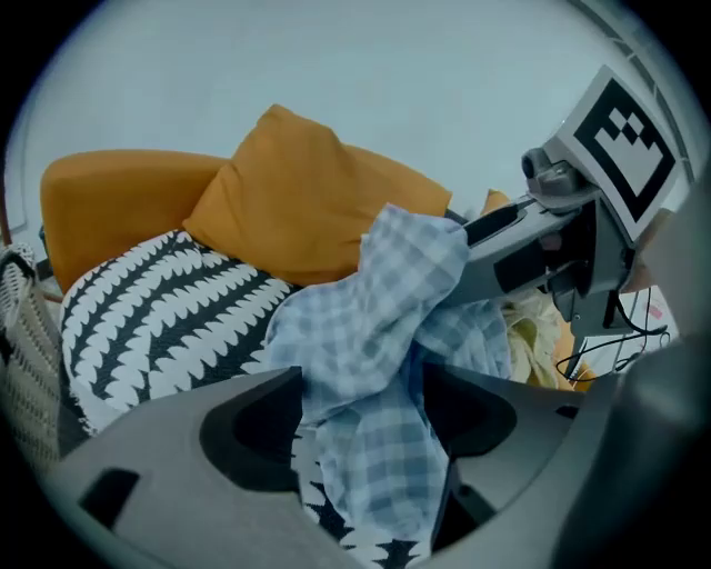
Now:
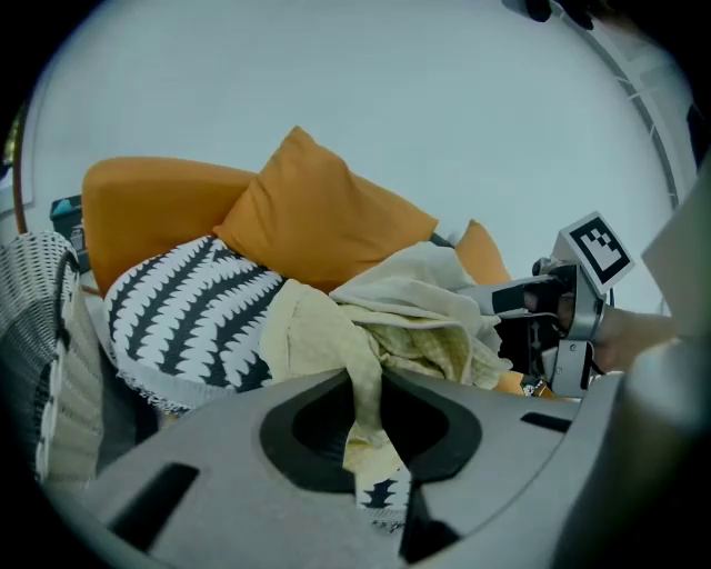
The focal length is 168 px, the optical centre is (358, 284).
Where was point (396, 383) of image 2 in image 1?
on the gripper
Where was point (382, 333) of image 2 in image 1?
moved
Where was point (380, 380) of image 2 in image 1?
on the gripper
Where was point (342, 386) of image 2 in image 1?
on the gripper
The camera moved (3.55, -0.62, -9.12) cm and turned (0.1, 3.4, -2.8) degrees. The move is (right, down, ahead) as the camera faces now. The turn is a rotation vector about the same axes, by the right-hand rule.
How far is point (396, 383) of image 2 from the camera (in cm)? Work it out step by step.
In image 1: it moves with the camera, so can't triangulate
Depth by eye ≈ 7.8 cm
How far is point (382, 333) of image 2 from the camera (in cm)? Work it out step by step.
In image 1: it moved, so can't triangulate
Depth by eye ≈ 10.6 cm
